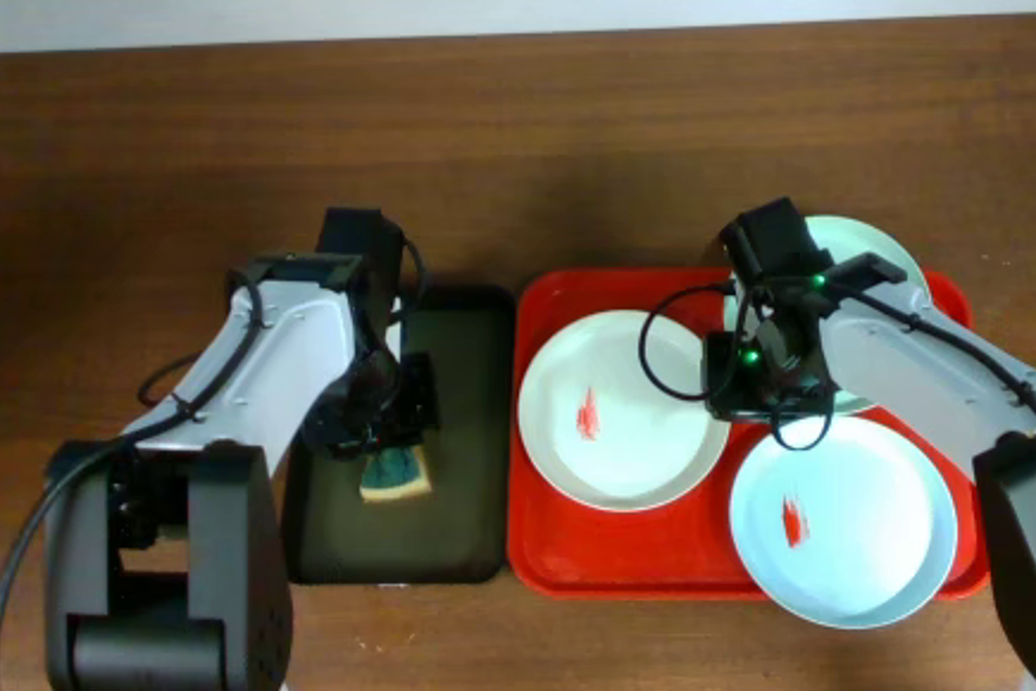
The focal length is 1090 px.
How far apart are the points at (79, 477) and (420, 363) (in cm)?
38.2
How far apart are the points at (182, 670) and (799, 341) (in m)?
0.394
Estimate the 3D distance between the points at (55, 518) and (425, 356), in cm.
39.1
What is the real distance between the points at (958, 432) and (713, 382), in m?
0.301
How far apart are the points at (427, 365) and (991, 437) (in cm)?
46.4
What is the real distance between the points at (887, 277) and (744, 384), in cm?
19.3
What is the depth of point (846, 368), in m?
0.653
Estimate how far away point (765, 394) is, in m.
0.818
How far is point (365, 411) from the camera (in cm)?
78.0
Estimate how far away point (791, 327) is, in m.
0.681
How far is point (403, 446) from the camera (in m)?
0.836
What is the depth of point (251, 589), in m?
0.471
